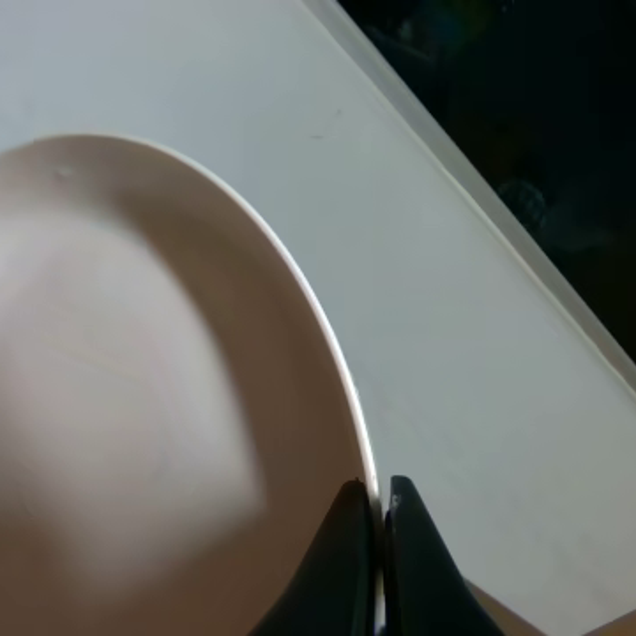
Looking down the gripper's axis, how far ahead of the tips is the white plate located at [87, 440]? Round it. 4 cm
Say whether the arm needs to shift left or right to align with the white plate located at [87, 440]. Left
